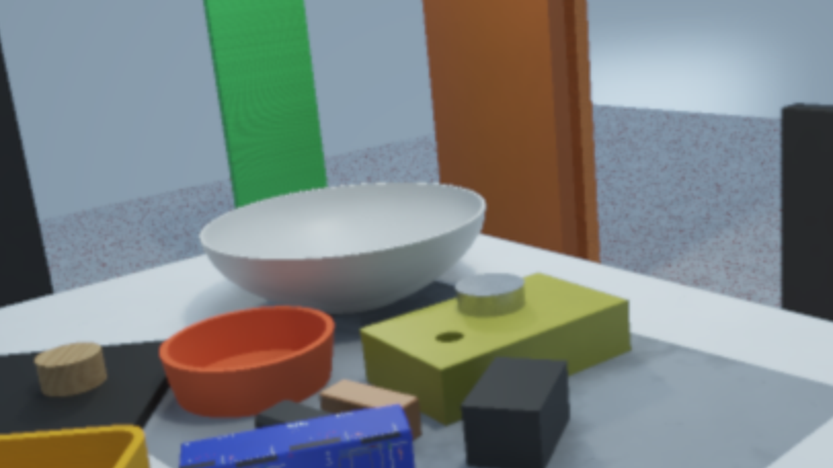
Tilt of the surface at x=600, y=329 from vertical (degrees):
0
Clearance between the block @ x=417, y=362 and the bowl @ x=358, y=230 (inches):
2
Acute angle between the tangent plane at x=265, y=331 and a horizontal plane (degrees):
81
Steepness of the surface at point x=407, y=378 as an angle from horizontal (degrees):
90
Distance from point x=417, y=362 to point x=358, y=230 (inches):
11
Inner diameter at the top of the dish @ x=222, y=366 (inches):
4
